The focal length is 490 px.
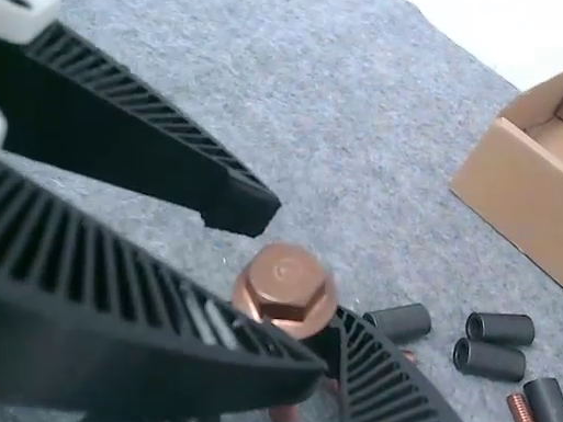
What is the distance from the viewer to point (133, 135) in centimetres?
11.0

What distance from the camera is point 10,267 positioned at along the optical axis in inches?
2.69

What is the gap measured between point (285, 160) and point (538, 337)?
0.196 metres

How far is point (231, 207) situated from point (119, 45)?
306 millimetres

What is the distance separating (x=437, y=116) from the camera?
0.413m

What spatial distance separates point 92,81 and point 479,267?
0.275 meters

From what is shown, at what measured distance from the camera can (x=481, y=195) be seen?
323mm

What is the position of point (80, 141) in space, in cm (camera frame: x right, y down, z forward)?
(-4.3, -1.5, 11.0)

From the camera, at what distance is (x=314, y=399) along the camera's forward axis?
0.240 m

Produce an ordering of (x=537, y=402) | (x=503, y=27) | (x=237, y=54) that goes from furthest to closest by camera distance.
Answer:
1. (x=503, y=27)
2. (x=237, y=54)
3. (x=537, y=402)

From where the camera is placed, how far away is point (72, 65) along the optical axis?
4.21 inches

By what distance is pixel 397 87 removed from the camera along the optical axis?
0.427m

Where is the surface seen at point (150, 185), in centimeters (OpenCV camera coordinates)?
(-3.0, -0.6, 11.8)

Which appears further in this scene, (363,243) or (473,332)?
(363,243)

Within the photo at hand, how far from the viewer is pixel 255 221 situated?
124mm

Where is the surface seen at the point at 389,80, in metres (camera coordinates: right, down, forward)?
(0.094, -0.114, 0.430)

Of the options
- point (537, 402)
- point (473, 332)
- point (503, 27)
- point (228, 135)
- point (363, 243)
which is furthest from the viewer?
point (503, 27)

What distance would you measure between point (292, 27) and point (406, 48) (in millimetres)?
112

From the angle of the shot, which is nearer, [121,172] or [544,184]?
[121,172]

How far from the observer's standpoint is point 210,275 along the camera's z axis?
27.3 cm

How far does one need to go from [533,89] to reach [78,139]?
34.1 centimetres

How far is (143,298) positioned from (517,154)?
270mm

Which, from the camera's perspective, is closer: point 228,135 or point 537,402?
point 537,402
